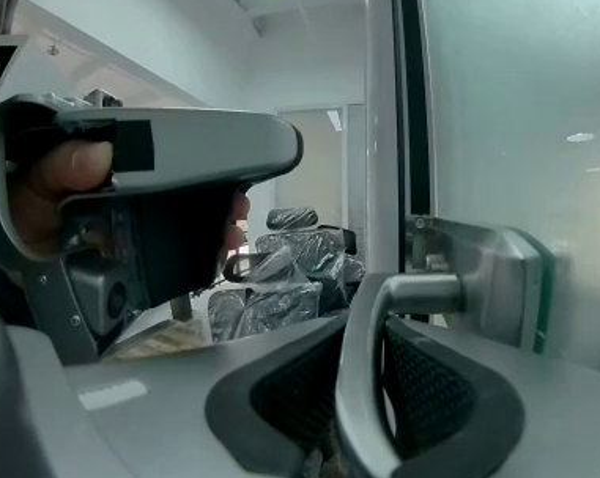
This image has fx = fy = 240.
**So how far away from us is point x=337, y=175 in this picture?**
3.22 m, roughly.

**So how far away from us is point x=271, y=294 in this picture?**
1.33 m, roughly.

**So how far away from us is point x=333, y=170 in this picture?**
3.24 m, roughly.

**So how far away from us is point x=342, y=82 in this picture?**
2.93 m, roughly.

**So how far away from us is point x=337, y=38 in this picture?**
2.77 m, roughly.

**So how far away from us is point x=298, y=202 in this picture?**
3.48 m, roughly.

